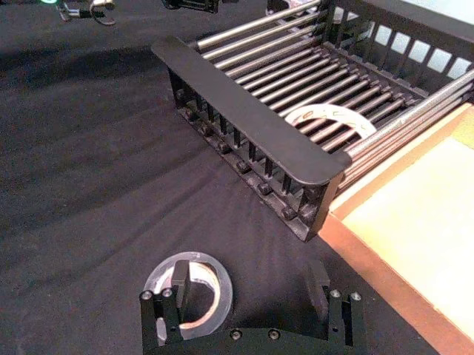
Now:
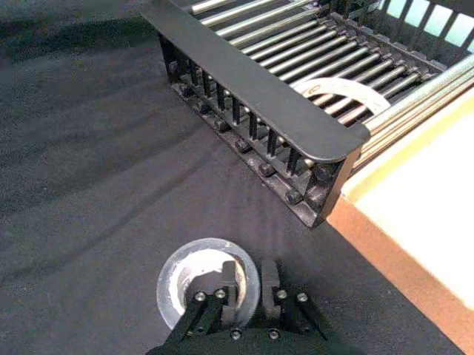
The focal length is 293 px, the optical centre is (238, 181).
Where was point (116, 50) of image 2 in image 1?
[127, 76]
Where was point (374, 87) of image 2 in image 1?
[362, 112]
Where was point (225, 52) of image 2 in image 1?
[227, 87]
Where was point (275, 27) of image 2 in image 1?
[274, 56]
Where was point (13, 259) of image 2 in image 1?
[38, 269]
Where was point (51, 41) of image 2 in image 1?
[68, 68]
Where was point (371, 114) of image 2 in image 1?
[359, 137]
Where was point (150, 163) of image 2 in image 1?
[159, 182]
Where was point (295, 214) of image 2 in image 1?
[290, 229]
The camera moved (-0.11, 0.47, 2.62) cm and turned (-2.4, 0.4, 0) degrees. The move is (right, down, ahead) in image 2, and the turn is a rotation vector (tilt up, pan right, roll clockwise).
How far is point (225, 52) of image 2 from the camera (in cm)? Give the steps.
Same point in image 1: (227, 87)
Lens distortion: small
Corrected for the turn = (227, 87) rotated by (2.4, -0.4, 0) degrees = (225, 73)
Disparity in y = 73 - 52 = 21 px
Pixels from centre = 73 - 181 = -108 px
Depth = (focal length * move down - pixels from centre * move ahead) / disparity = (293 * 0.47 - (-108) * 2.62) / 21 = (137.71 - (-282.96)) / 21 = 420.67 / 21 = 20.0 cm
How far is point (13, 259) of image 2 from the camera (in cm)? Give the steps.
Same point in image 1: (38, 269)
Lens distortion: small
Corrected for the turn = (38, 269) rotated by (2.4, -0.4, 0) degrees = (37, 256)
Disparity in x = 37 - 13 = 24 px
Pixels from centre = 37 - 238 = -201 px
Depth = (focal length * move right - pixels from centre * move ahead) / disparity = (293 * (-0.11) - (-201) * 2.62) / 24 = (-32.23 - (-526.62)) / 24 = 494.39 / 24 = 20.6 cm
